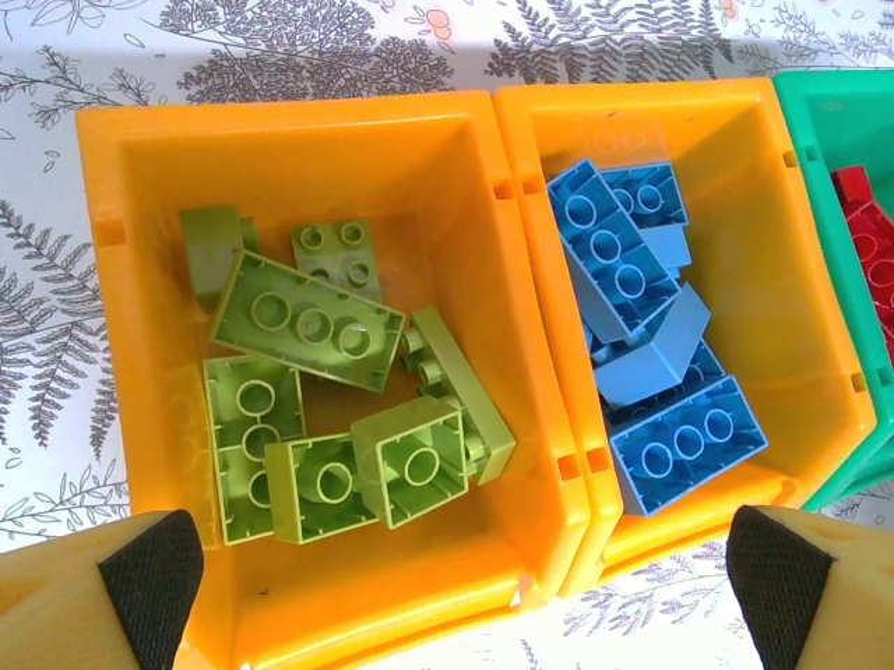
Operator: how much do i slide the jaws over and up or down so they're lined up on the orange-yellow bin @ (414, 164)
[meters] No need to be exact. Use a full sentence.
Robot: The gripper is lined up with the orange-yellow bin @ (414, 164) once it moves 0.02 metres left and 0.04 metres up.
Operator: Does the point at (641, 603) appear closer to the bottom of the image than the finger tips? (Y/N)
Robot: Y.
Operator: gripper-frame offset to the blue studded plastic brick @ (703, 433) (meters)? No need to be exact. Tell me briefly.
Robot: It's 0.10 metres right, 0.06 metres down and 0.11 metres forward.
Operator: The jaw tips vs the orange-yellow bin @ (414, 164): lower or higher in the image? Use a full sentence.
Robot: In the image, the jaw tips appear lower than the orange-yellow bin @ (414, 164).
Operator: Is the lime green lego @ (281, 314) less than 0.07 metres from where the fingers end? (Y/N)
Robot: N
